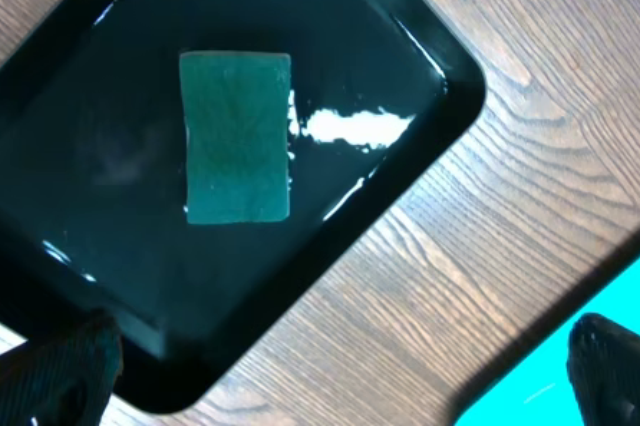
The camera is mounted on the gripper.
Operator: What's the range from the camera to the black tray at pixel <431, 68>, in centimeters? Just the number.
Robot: 28.9
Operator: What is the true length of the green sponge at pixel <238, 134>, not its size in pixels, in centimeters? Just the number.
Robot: 9.0
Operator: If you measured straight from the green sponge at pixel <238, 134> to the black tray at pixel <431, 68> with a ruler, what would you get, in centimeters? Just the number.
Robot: 12.6
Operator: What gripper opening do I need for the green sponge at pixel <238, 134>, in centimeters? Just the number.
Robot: 5.2
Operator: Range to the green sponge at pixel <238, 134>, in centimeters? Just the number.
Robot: 24.4
